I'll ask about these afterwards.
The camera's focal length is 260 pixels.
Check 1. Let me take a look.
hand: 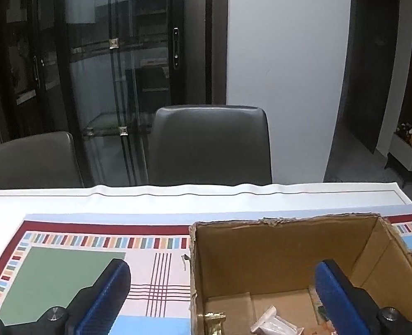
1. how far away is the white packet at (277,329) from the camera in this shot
roughly 250 millimetres
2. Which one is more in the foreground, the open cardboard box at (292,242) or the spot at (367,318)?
the spot at (367,318)
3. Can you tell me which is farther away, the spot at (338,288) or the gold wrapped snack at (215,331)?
the gold wrapped snack at (215,331)
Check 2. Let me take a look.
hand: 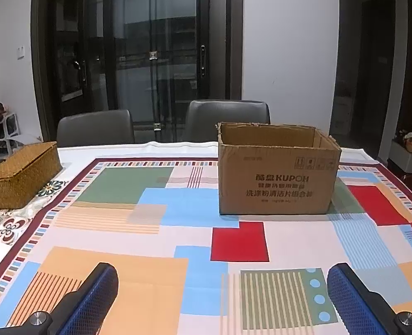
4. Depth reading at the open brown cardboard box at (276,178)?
roughly 453 millimetres
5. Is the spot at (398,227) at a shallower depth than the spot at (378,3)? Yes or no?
yes
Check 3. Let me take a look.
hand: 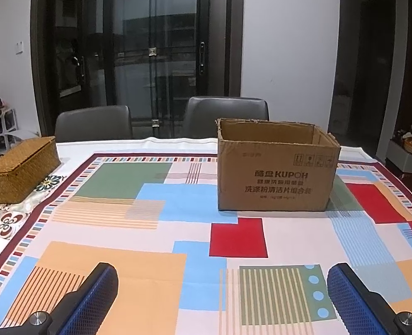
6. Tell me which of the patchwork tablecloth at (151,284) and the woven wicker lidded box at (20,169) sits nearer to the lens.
the patchwork tablecloth
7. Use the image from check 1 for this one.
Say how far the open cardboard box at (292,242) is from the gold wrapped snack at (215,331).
roughly 147 millimetres
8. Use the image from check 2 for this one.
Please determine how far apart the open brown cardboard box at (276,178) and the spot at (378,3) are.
roughly 3314 millimetres
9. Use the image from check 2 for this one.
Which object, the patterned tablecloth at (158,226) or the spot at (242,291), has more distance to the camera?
the patterned tablecloth at (158,226)
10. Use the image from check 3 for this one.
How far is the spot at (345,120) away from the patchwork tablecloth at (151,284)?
roughly 3750 millimetres
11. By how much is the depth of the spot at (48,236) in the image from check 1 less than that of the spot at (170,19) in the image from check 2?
1009 millimetres
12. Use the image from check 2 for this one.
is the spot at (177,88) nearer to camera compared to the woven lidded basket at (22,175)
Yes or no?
no
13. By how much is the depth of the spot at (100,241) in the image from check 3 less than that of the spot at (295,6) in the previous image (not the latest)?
803 millimetres
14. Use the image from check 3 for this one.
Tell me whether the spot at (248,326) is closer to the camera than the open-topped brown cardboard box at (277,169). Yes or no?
yes
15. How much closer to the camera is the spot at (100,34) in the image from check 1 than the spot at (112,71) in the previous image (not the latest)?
479 millimetres
